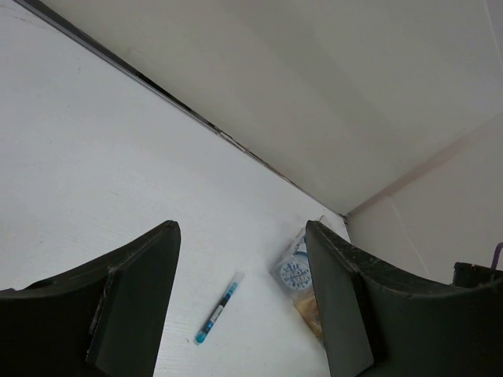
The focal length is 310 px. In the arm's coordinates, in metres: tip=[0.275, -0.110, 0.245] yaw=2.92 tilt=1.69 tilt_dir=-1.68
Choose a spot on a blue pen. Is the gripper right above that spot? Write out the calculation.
Blue pen: pixel (201, 335)
Spot straight below the gripper: (59, 360)
Error right in the picture ≈ 0.143 m
Error up in the picture ≈ 0.064 m
Picture right, in the arm's axes = (cos(yaw), sin(yaw)) = (cos(2.92), sin(2.92)) = (-0.976, 0.220)
Picture up, in the arm's axes = (-sin(yaw), cos(yaw)) = (-0.220, -0.976)
Move = error right * picture right + error up * picture up = 0.143 * (-0.976, 0.220) + 0.064 * (-0.220, -0.976) = (-0.154, -0.031) m
Target = tip + move = (0.275, -0.110) + (-0.154, -0.031) = (0.121, -0.141) m
Distance to move = sqrt((-0.154)^2 + (-0.031)^2) = 0.157 m
Lined up (within 0.02 m)? 0.157 >= 0.02, so no
